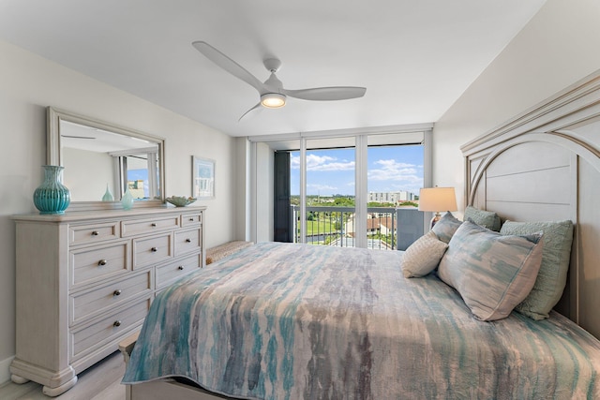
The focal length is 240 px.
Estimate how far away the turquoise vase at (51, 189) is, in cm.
173.5
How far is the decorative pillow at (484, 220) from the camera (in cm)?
177.8
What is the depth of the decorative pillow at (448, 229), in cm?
183.8
